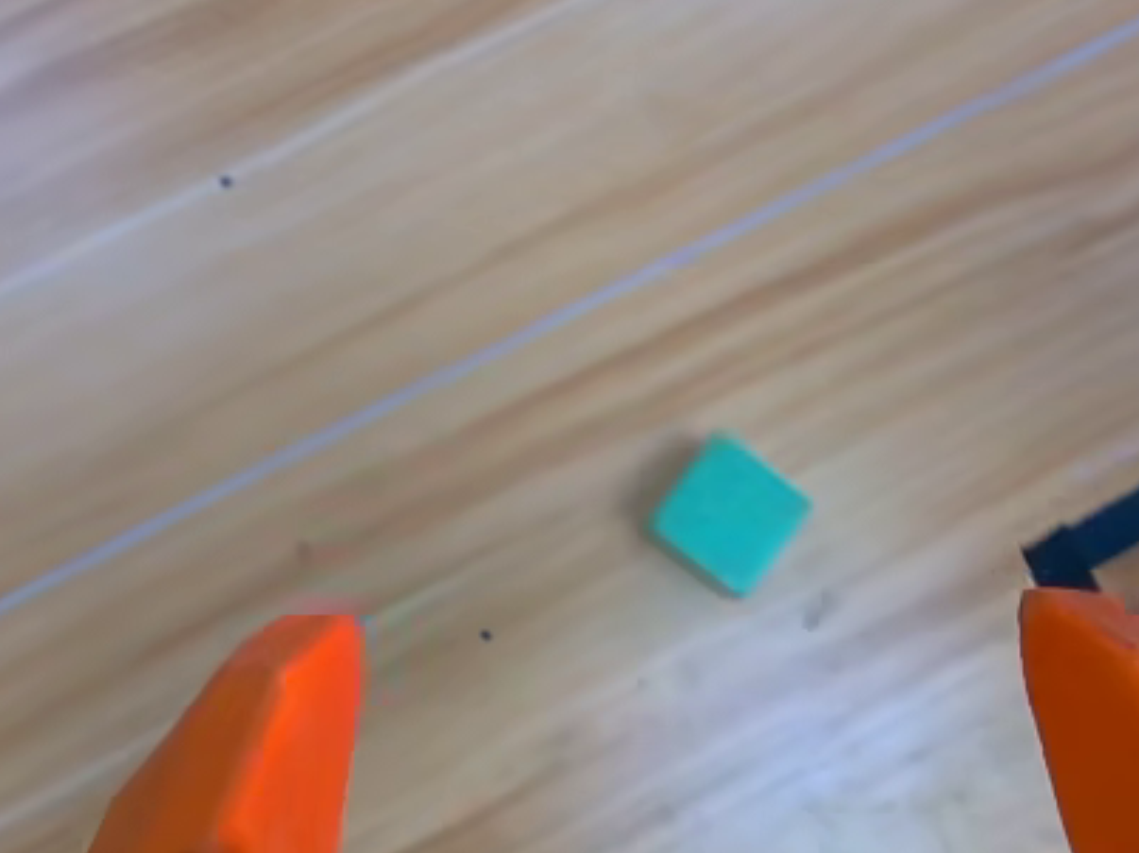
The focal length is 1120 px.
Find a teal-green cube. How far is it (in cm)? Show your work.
Pixel: (729, 514)
Endpoints: (693, 565), (766, 467)
Apparent size = √((766 - 693)² + (565 - 467)²) = 122 px
Physical size ≈ 4.0 cm
Distance = focal length × physical size / apparent size = 1120 × 4.0 / 122 = 36.7 cm
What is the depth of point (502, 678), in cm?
40.0
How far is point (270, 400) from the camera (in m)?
0.395
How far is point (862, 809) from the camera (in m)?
0.408
